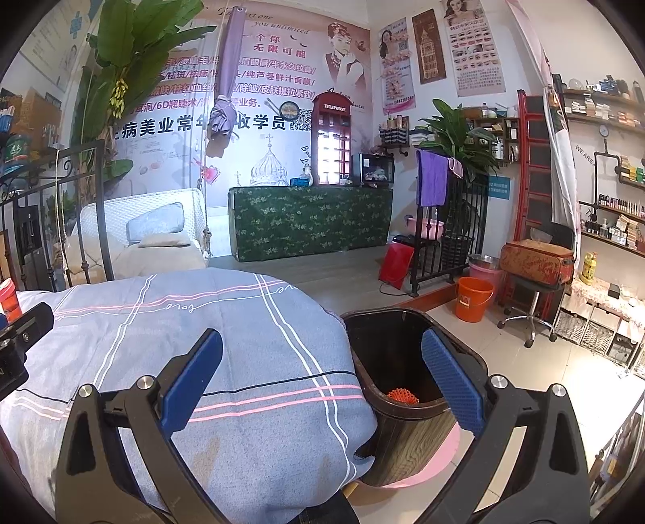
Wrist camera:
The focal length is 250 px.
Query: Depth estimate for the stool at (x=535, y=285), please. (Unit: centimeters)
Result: 111.8 centimeters
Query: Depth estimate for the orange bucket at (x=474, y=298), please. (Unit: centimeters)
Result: 147.9 centimeters
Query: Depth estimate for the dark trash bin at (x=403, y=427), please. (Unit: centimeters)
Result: 27.0 centimeters
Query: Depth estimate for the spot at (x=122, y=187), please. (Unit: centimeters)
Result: 193.0 centimeters
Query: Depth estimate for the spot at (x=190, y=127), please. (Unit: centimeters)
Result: 213.3 centimeters
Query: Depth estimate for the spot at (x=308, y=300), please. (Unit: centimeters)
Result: 48.9 centimeters
